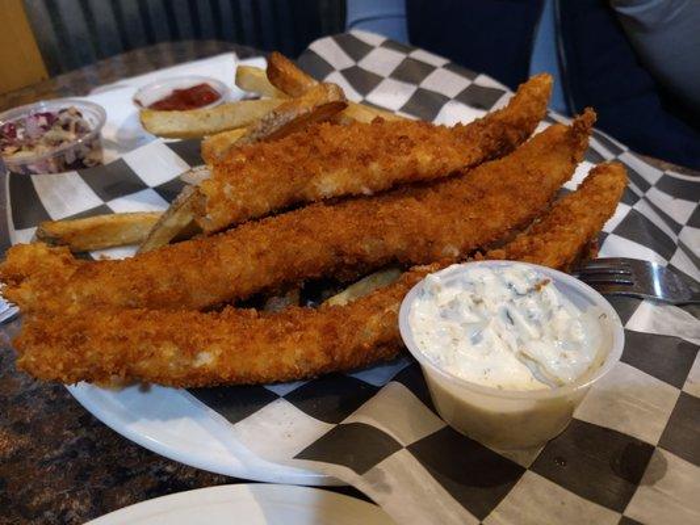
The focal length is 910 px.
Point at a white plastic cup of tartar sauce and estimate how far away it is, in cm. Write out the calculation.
Location: (515, 406)
Opposite edges: (436, 406), (623, 335)
Size in the image = √((623 − 436)² + (406 − 335)²) = 200 px
True size ≈ 6.1 cm
Depth = focal length × true size / size in the image = 910 × 6.1 / 200 = 27.8 cm
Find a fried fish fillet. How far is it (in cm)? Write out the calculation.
Location: (283, 332)
Opposite edges: (25, 369), (608, 217)
Size in the image = √((608 − 25)² + (369 − 217)²) = 602 px
True size ≈ 20.0 cm
Depth = focal length × true size / size in the image = 910 × 20.0 / 602 = 30.2 cm
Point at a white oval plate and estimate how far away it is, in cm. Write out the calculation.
Location: (185, 433)
Opposite edges: (70, 386), (340, 483)
Size in the image = √((340 − 70)² + (483 − 386)²) = 287 px
True size ≈ 9.4 cm
Depth = focal length × true size / size in the image = 910 × 9.4 / 287 = 29.8 cm
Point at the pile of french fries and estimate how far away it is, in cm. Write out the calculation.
Location: (219, 137)
Opposite edges: (51, 244), (338, 87)
Size in the image = √((338 − 51)² + (244 − 87)²) = 327 px
True size ≈ 13.4 cm
Depth = focal length × true size / size in the image = 910 × 13.4 / 327 = 37.3 cm
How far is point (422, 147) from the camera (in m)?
0.35
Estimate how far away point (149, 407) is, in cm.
30.5
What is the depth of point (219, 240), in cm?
33.9
